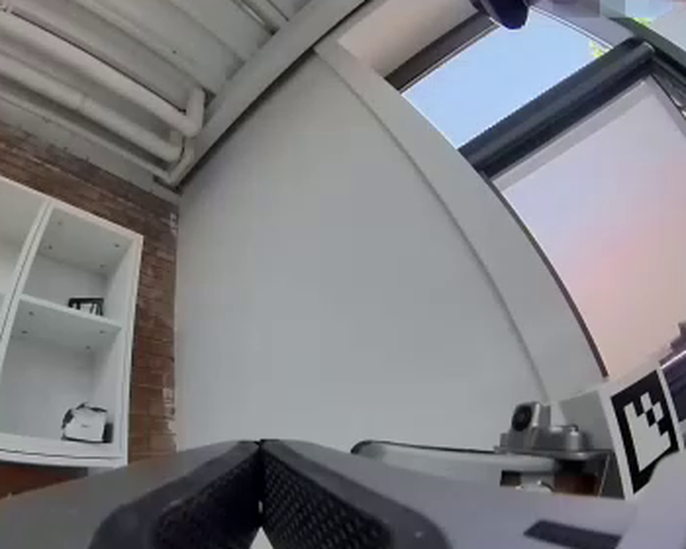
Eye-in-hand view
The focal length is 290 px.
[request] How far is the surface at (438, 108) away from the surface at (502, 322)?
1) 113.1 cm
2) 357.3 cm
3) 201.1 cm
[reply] 1)
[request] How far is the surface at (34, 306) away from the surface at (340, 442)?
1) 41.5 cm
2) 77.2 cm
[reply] 2)
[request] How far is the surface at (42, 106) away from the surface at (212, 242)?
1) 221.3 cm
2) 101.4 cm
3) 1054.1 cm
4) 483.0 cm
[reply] 2)
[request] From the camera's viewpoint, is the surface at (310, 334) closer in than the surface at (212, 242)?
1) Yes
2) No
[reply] 1)
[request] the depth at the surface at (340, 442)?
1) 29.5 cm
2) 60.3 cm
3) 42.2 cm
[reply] 2)
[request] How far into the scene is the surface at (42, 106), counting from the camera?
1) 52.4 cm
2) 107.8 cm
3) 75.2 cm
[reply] 3)
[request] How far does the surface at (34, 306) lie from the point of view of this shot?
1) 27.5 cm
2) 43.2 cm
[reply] 2)
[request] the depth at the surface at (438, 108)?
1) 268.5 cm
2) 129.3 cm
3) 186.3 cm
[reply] 2)
